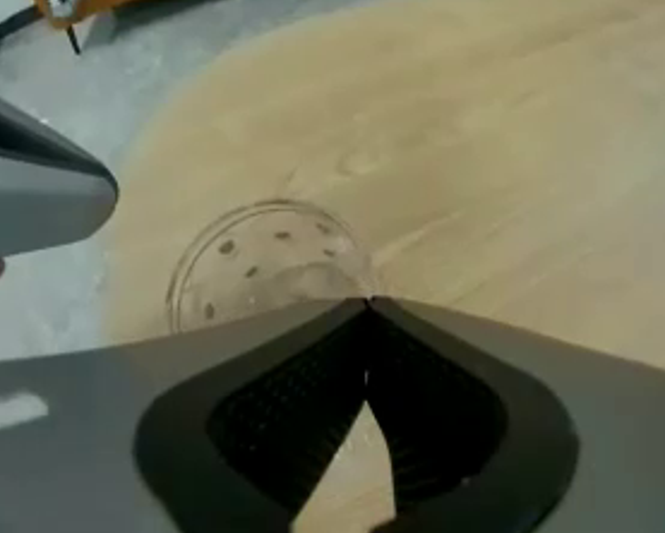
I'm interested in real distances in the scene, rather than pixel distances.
[INFO] d(the point at x=291, y=99, the point at x=138, y=111): 91.9 cm
[INFO] proximity winner the point at x=642, y=318 vs the point at x=291, y=99: The point at x=642, y=318
[INFO] distance from camera to the point at x=639, y=51: 24.7 cm
[INFO] which farther the point at x=138, y=111 vs the point at x=130, y=258: The point at x=138, y=111
